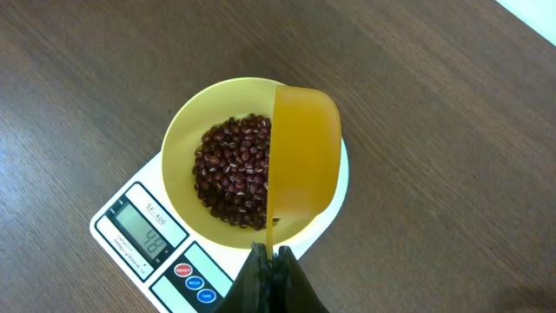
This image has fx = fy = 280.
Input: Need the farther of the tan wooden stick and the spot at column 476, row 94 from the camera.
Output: No tan wooden stick in view, so I can't say.
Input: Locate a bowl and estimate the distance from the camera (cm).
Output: column 179, row 165, 21 centimetres
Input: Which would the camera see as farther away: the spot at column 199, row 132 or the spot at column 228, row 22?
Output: the spot at column 228, row 22
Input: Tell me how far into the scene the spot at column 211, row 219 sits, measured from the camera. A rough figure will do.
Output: about 21 centimetres
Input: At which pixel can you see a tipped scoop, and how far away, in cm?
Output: column 303, row 149, 11 centimetres
